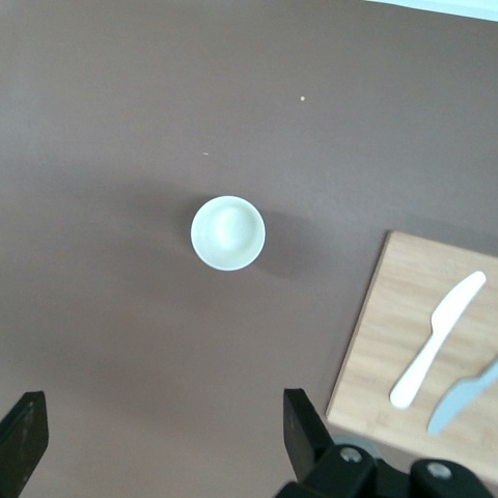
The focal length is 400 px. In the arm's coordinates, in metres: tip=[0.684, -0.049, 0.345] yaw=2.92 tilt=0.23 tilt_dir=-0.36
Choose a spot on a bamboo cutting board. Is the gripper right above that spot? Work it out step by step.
Bamboo cutting board: at (418, 270)
Spot straight below the gripper: (241, 275)
Gap right in the image ≈ 0.196 m
Gap up in the image ≈ 0.013 m
Image right, in the arm's axes = (cos(yaw), sin(yaw)) = (cos(2.92), sin(2.92)) = (-0.976, 0.220)
Image up, in the arm's axes = (-sin(yaw), cos(yaw)) = (-0.220, -0.976)
Move = gap right × image right + gap up × image up = 0.196 × (-0.976, 0.220) + 0.013 × (-0.220, -0.976) = (-0.194, 0.030) m
Goal = tip + move = (0.684, -0.049) + (-0.194, 0.030) = (0.490, -0.019) m
Distance to move = √((-0.194)² + 0.030²) = 0.196 m
Lined up (within 0.02 m)? 0.196 ≥ 0.02, so no
